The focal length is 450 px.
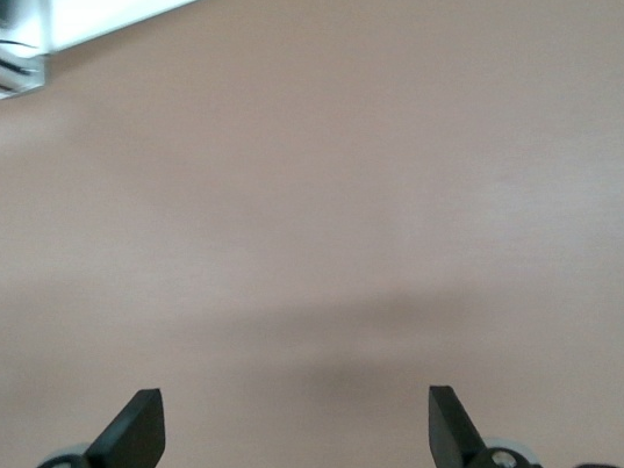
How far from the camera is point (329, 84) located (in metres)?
0.43

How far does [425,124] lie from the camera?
396mm

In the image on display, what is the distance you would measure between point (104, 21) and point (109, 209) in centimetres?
21.8

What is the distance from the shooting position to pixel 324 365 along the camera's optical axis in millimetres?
416

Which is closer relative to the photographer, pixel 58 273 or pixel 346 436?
pixel 346 436

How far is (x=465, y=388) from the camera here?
0.38 metres

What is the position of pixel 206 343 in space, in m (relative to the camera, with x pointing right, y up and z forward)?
(-0.107, -0.111, 0.460)

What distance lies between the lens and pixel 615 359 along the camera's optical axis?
0.34m

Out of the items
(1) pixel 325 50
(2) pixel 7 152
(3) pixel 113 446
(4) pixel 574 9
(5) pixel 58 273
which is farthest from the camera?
(2) pixel 7 152

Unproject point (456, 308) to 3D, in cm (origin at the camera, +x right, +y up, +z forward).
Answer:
(12.3, -6.4, 38.1)

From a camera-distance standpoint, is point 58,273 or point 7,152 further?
point 7,152

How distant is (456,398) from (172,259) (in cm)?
39.5

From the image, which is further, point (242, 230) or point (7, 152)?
point (7, 152)

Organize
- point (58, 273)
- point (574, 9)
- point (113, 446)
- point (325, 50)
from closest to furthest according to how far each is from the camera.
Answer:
1. point (113, 446)
2. point (574, 9)
3. point (325, 50)
4. point (58, 273)

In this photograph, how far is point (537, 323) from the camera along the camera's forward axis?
0.36 metres

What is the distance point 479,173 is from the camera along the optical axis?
37.8 cm

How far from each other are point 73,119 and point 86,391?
12.51 inches

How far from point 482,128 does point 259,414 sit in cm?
33.5

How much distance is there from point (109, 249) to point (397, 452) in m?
0.37

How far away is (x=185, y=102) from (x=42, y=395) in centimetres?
37.9

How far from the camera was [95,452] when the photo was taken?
0.12 m

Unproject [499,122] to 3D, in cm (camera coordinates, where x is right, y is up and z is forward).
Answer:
(15.9, 9.5, 37.5)

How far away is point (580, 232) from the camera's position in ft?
1.15
